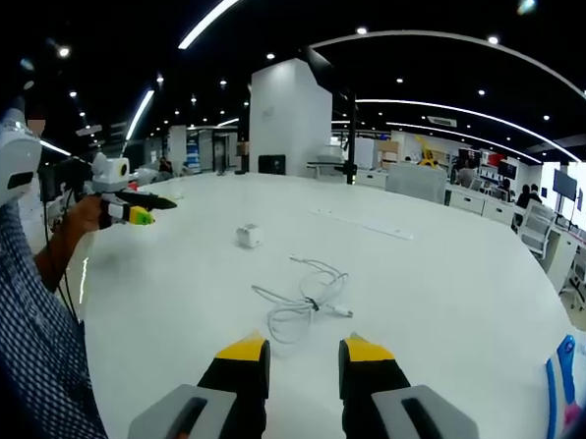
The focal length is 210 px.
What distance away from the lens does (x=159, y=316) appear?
0.188 m

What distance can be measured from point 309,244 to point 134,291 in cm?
31.6

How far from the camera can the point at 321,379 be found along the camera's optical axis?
0.433ft

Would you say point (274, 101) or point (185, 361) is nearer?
point (185, 361)

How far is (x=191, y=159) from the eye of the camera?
553.5 centimetres

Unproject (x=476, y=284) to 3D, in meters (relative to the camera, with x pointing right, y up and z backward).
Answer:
(0.307, -0.101, -0.232)

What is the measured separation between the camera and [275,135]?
3.052 metres

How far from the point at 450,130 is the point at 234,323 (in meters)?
6.913

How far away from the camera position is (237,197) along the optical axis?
77.3 cm

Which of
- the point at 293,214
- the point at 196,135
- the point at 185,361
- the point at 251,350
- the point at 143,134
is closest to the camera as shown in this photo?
the point at 251,350

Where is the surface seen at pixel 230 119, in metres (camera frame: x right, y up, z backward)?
(-1.819, 2.934, -5.331)

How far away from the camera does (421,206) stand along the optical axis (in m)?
0.727

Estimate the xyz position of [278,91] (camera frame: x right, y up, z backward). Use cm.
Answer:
(-24.4, 203.2, -282.8)

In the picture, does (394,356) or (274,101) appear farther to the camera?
(274,101)

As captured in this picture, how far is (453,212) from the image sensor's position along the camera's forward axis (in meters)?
0.692

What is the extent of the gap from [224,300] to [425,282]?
286mm

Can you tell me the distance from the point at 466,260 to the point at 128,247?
72.6 cm

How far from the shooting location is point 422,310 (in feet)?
0.660

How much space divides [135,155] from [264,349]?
21.364ft

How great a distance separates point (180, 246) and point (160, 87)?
481.5 cm

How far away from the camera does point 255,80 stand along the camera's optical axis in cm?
306.1

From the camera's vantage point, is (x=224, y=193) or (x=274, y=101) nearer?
(x=224, y=193)

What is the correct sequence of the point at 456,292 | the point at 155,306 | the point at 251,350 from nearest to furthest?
the point at 251,350, the point at 155,306, the point at 456,292
